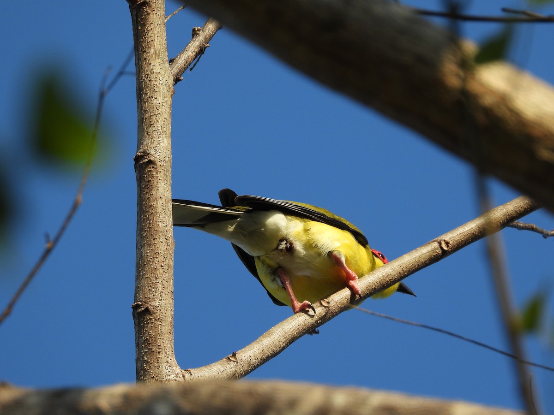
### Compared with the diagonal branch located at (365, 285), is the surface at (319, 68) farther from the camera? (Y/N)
N.

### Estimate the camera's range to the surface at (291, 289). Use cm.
82.8 centimetres.

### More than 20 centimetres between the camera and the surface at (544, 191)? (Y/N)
Y.

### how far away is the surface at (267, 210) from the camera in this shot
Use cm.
81.8 centimetres.

